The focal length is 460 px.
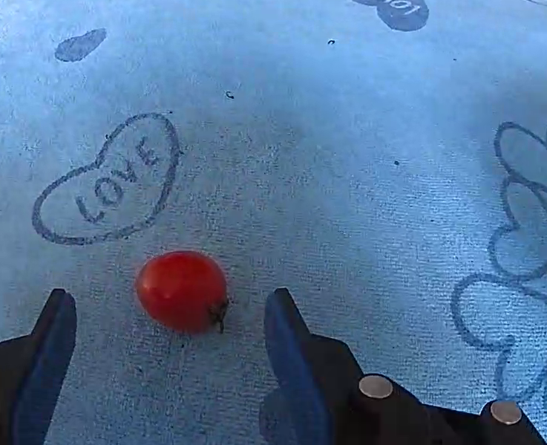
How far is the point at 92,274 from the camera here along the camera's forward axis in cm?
16.2

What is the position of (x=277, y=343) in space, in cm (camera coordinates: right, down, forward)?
(0.2, 3.0, 11.3)

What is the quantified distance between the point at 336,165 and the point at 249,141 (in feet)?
0.136

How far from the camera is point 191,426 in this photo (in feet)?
0.433

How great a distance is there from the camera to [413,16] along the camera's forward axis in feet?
0.922

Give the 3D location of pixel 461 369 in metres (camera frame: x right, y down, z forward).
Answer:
(0.067, 0.051, 0.145)

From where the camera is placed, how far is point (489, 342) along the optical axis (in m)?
0.150

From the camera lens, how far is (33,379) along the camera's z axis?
7.8 centimetres

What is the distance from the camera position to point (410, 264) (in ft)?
0.558

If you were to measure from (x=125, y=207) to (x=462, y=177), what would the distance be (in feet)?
0.489

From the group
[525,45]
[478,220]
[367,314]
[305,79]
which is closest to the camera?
[367,314]

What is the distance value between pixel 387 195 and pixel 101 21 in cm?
22.0

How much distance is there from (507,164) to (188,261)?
0.158 meters

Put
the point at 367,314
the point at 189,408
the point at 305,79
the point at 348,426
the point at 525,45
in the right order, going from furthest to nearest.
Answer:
1. the point at 525,45
2. the point at 305,79
3. the point at 367,314
4. the point at 189,408
5. the point at 348,426

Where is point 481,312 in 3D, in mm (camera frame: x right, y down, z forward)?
(79, 34, 157)

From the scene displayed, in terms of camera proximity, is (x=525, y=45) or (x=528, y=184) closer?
(x=528, y=184)

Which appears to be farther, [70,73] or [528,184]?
[70,73]

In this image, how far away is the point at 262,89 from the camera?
22.9cm

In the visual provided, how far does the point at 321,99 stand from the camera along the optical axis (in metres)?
0.225

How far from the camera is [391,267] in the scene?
0.554 ft

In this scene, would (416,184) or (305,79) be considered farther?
(305,79)

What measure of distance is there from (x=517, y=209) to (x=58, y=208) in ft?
0.666

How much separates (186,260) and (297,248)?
47mm
